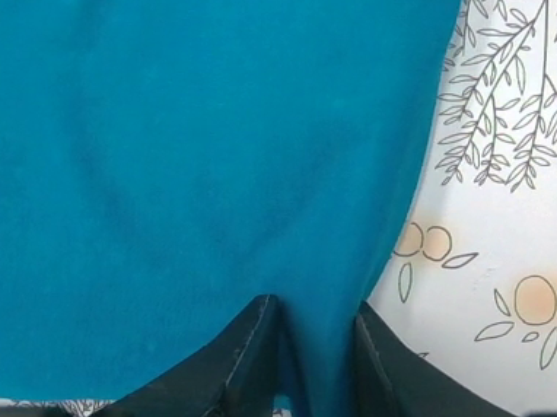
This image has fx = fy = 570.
From this vantage point, how far off is the spot at pixel (24, 340) in mm?
roughly 161 mm

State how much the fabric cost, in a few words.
Can't tell from the photo.

From this vantage point, how far off is the spot at pixel (51, 401) in mm?
roughly 160 mm

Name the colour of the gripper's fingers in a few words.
Black or dark grey.

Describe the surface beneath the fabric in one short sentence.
It is a white surface printed with line-drawn leaves and round, orange-tinted fruit shapes.

Estimate the distance that separates the teal cloth located at (155, 134) and the spot at pixel (51, 209). Give it in mm.
roughly 35 mm

Tell me how far into the scene the teal cloth located at (155, 134) sits, measured from the camera. Give it in mm.
roughly 157 mm

